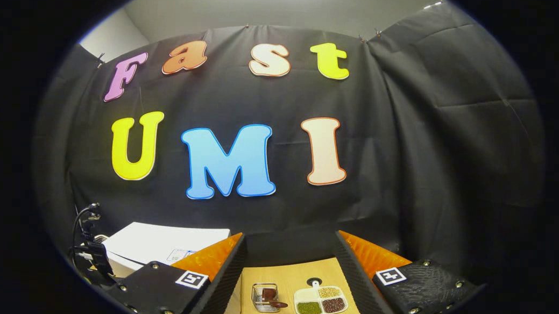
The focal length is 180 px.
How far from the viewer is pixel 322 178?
64.7cm

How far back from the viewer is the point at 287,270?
528 millimetres

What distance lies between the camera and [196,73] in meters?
0.58

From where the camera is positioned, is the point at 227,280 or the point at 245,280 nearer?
the point at 227,280

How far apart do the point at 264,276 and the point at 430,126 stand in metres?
0.91

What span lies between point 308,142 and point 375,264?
597 mm

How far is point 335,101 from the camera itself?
67.1cm

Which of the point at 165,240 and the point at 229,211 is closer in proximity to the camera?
the point at 165,240

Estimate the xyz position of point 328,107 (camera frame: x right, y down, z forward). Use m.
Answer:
(0.204, -0.237, 0.668)

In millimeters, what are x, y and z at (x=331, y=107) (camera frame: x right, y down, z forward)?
(213, -238, 668)

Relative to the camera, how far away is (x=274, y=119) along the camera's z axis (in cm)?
64.3

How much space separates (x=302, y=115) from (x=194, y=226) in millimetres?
660

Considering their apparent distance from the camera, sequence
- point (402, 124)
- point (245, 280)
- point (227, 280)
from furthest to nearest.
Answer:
1. point (402, 124)
2. point (245, 280)
3. point (227, 280)

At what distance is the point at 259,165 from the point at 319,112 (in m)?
0.34

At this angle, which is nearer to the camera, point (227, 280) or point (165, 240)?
point (227, 280)

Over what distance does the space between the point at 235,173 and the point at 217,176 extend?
2.72 inches

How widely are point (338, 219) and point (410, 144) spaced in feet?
1.51

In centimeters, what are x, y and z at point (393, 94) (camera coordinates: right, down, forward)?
(50.6, -32.8, 59.9)

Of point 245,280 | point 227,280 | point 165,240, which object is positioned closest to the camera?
point 227,280

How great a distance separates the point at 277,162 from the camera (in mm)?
637

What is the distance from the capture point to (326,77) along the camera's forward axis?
675 mm

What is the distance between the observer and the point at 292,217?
61.9 cm

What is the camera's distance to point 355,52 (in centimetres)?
68.6
